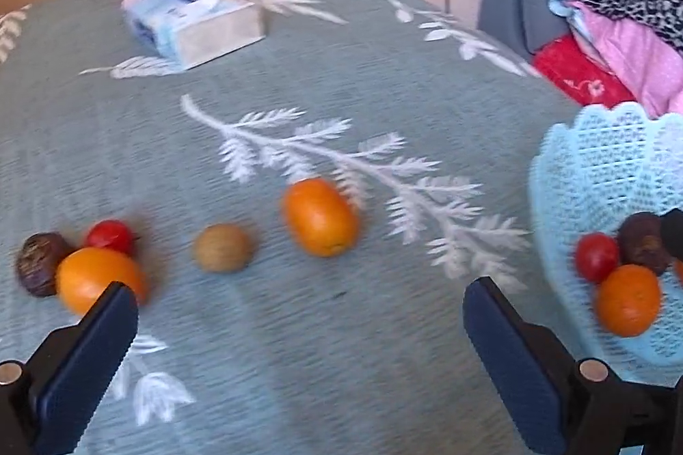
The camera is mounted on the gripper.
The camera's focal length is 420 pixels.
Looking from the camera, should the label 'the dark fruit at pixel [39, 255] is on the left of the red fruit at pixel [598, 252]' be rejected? No.
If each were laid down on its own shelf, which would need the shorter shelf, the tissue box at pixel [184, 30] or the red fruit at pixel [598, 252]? The red fruit.
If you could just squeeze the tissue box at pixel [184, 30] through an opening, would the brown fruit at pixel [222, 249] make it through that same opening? Yes.
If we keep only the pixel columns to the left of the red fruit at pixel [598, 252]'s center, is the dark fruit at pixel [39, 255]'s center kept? Yes.
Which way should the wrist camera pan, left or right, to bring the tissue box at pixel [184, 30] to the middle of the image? Left.
